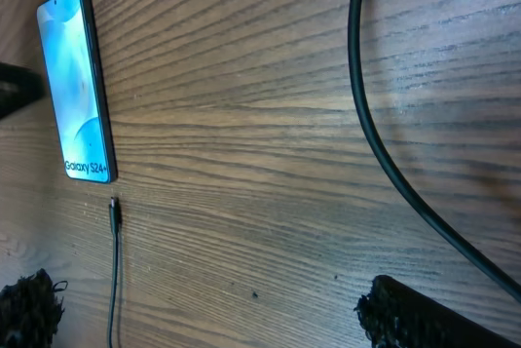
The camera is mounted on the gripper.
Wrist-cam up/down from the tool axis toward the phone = up
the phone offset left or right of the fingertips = 12.7 cm left
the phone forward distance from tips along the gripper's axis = 21.3 cm
